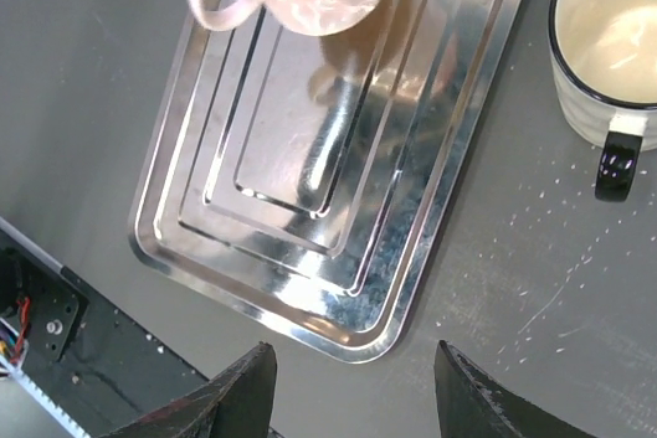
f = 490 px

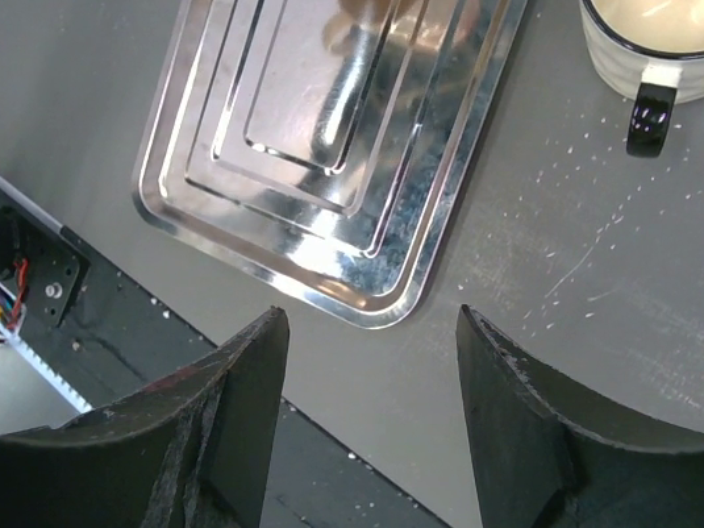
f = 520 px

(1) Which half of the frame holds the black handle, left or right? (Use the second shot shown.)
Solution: right
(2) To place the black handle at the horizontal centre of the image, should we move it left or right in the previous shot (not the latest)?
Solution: left
